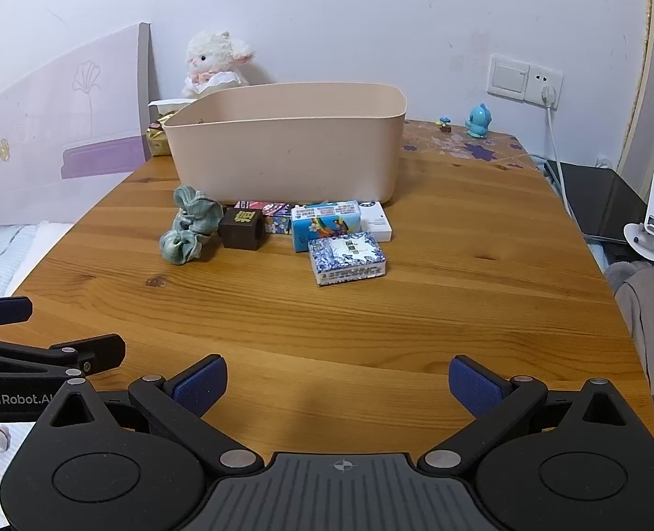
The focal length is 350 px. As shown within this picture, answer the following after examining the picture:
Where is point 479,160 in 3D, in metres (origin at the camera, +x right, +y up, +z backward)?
(0.262, 0.184, -0.543)

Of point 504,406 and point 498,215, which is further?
point 498,215

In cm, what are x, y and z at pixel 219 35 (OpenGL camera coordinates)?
(-22.7, 47.5, -57.9)

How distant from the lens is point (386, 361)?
0.256 m

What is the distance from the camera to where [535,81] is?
579 mm

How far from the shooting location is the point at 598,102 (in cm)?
56.0

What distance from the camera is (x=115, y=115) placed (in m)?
0.712

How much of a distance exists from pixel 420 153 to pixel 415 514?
1.929ft

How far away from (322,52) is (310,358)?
2.170ft

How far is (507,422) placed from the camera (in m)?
0.065

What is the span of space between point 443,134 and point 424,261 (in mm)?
417

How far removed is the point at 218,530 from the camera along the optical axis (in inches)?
1.48

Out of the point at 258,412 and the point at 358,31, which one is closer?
the point at 258,412

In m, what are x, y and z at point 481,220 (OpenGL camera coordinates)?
(0.193, 0.058, -0.402)

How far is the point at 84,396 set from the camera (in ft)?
0.227

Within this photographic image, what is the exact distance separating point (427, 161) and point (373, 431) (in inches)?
17.51

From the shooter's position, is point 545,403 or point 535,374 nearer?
point 545,403

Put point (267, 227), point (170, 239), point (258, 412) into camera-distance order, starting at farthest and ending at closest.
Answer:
point (267, 227) → point (170, 239) → point (258, 412)

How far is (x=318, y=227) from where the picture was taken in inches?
13.01

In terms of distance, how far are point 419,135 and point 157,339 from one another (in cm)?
57.9

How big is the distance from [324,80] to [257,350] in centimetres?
64.1

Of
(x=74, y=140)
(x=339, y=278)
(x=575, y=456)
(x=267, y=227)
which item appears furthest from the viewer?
(x=74, y=140)

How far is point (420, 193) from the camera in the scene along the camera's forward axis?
453mm
